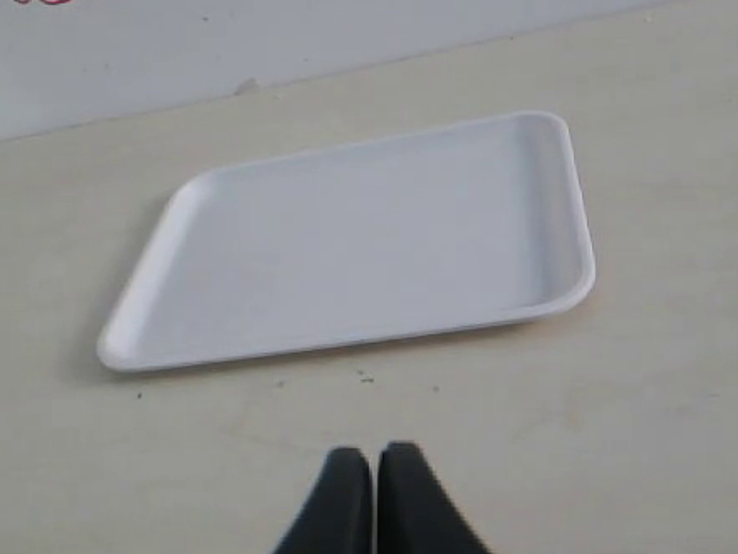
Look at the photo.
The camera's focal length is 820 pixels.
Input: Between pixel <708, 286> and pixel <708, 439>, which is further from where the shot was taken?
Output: pixel <708, 286>
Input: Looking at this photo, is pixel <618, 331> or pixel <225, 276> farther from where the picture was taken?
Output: pixel <225, 276>
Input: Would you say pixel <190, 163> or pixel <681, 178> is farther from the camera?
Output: pixel <190, 163>
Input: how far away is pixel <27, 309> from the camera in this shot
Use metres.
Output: 0.507
